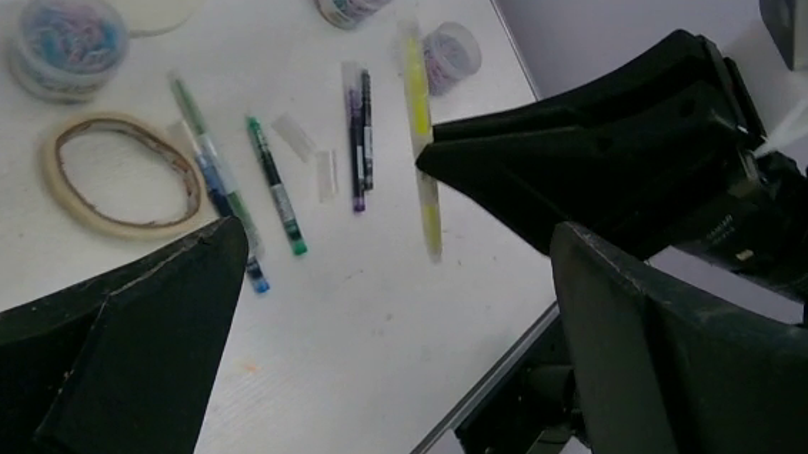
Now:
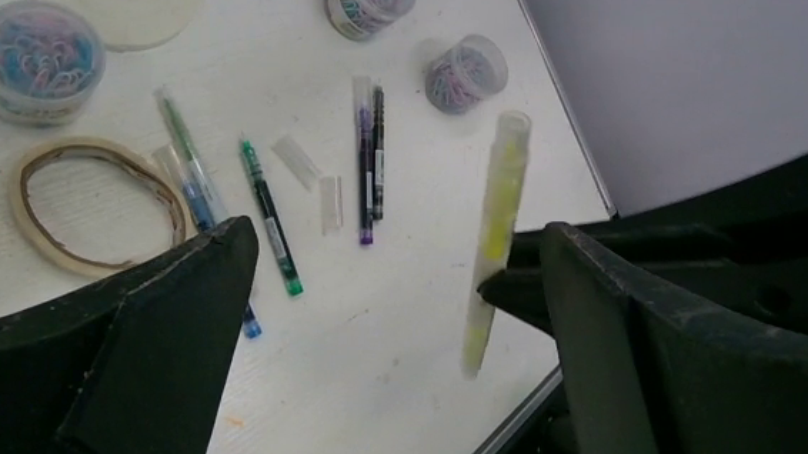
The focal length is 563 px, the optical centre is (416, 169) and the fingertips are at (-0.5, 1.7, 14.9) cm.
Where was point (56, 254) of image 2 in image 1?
[88, 216]
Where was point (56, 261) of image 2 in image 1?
[87, 223]
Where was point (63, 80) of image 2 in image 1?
[92, 59]
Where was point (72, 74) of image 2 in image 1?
[99, 54]
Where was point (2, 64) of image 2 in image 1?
[40, 44]
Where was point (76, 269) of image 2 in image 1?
[105, 228]
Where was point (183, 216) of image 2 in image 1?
[198, 183]
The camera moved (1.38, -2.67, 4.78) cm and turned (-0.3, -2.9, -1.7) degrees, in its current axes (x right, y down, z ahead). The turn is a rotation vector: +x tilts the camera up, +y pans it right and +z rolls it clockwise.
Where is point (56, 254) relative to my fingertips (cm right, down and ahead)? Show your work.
In image 1: (88, 216)
Lens distortion: small
Corrected for the turn = (88, 216) rotated by (0.3, 2.9, 1.7) degrees = (124, 203)
Shift in x = 124 - 56 = 68 px
Pixels from centre = 124 - 416 = -292 px
Depth = (focal length * move right - pixels from centre * move ahead) / shift = (563 * 1.38 - (-292) * 4.78) / 68 = (776.94 - (-1395.76)) / 68 = 2172.7 / 68 = 32.0 cm
Right of the camera ≈ -20.7 cm
Down from the camera ≈ 4.9 cm
Offset = (right, down, depth) - fingertips = (-20.7, 4.9, 32.0) - (-0.5, 1.7, 14.9) = (-20.2, 3.2, 17.1) cm
Is that point where the fingertips would close? no
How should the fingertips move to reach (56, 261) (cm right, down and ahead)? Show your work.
In image 1: (87, 223)
Lens distortion: small
Corrected for the turn = (87, 223) rotated by (0.3, 2.9, 1.7) degrees = (123, 209)
Shift in x = 123 - 56 = 67 px
Pixels from centre = 123 - 416 = -293 px
Depth = (focal length * move right - pixels from centre * move ahead) / shift = (563 * 1.38 - (-293) * 4.78) / 67 = (776.94 - (-1400.54)) / 67 = 2177.48 / 67 = 32.5 cm
Right of the camera ≈ -21.1 cm
Down from the camera ≈ 5.4 cm
Offset = (right, down, depth) - fingertips = (-21.1, 5.4, 32.5) - (-0.5, 1.7, 14.9) = (-20.6, 3.7, 17.6) cm
Is that point where the fingertips would close? no
